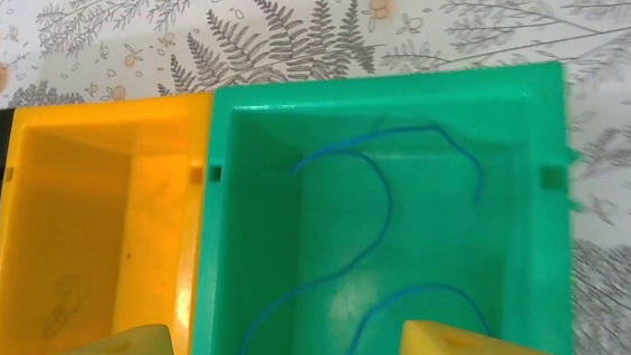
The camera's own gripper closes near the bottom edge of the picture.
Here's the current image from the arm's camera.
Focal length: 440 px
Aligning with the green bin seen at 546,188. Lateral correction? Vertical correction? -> right by 75 millimeters, then up by 17 millimeters
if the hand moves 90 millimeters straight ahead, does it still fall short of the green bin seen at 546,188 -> no
